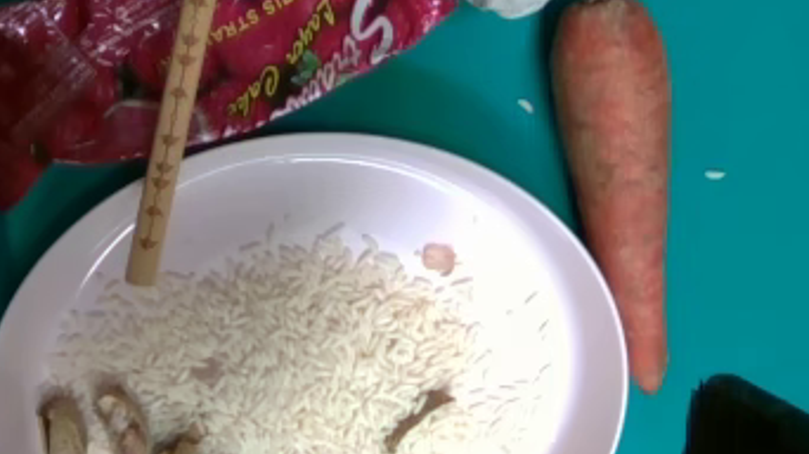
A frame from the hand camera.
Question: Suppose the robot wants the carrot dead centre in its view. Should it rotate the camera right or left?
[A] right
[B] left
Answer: A

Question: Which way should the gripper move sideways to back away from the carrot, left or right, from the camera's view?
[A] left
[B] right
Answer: A

